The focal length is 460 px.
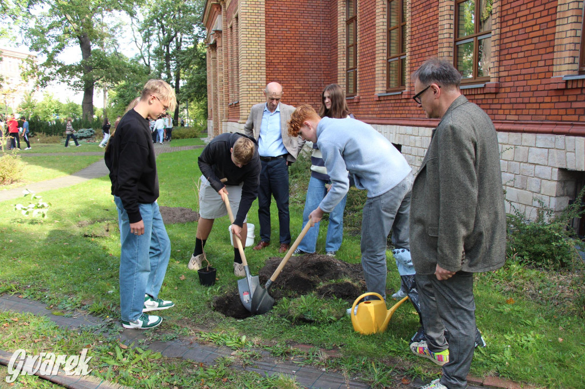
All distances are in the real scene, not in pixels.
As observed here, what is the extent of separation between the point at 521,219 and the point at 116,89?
52354 millimetres

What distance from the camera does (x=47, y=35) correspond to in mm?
40375

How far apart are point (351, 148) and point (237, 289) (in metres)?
2.03

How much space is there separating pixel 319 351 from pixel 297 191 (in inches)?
251

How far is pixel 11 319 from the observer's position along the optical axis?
422 centimetres

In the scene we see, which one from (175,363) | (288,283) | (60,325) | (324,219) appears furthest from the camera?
(324,219)

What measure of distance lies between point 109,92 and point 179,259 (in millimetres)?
73971

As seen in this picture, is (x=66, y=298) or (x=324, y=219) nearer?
(x=66, y=298)

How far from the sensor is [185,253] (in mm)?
6238

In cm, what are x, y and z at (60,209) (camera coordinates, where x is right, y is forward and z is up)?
(-456, 905, -30)

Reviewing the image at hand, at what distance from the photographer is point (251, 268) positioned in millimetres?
5555

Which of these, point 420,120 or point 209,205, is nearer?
point 209,205

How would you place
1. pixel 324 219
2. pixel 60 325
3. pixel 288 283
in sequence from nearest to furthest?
pixel 60 325, pixel 288 283, pixel 324 219

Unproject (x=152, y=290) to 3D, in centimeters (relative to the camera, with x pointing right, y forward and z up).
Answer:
(-137, 448, -94)

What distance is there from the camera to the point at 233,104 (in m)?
19.3

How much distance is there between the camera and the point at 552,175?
563cm

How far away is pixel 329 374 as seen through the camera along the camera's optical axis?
334 cm

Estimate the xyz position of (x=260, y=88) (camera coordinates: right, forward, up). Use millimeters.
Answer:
(-1033, 14719, 3410)

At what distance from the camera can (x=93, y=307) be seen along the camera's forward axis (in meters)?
4.42

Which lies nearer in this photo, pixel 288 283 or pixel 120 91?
pixel 288 283

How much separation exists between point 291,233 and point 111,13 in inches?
1688

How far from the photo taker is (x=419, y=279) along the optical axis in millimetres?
3203

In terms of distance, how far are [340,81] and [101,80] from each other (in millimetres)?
35094
